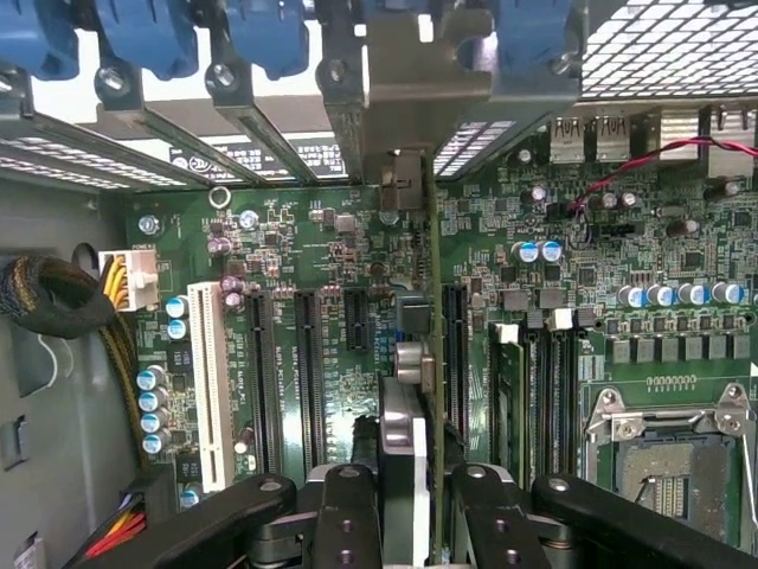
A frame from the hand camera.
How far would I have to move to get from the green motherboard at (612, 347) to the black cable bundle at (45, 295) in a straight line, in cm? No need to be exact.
21 cm

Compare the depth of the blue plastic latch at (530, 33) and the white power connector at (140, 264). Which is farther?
the white power connector

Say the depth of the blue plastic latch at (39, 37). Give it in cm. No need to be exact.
7 cm

